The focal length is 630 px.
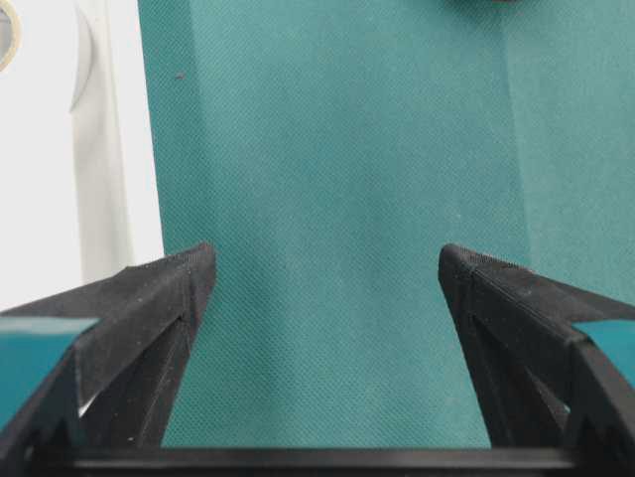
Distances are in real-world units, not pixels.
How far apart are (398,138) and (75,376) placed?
0.170m

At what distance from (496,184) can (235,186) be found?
0.098 m

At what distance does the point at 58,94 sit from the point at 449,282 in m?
0.162

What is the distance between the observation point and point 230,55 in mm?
247

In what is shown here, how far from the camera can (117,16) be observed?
206 mm

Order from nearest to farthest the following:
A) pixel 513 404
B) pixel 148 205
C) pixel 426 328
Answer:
pixel 513 404 → pixel 148 205 → pixel 426 328

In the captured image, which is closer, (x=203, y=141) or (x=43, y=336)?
(x=43, y=336)

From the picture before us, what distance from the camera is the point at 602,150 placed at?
0.235 meters

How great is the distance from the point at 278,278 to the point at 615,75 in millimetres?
150

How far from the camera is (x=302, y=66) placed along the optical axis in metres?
0.245

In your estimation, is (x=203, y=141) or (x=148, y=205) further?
(x=203, y=141)

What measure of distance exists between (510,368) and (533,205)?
0.382 feet

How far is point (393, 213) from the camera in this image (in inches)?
9.27

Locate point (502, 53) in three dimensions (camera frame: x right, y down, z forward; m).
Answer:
(0.075, -0.070, 0.243)

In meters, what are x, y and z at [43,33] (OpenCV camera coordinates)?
(-0.097, -0.074, 0.230)

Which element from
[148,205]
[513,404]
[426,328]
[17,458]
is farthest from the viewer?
[426,328]

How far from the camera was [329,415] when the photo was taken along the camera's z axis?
0.225 metres

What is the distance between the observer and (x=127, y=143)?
200 millimetres

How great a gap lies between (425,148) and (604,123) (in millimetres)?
68

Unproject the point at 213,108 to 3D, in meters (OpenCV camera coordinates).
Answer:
(-0.036, -0.049, 0.244)

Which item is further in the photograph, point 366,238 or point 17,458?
point 366,238

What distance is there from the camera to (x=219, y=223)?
0.237 m

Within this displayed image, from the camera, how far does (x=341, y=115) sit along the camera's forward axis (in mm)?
242
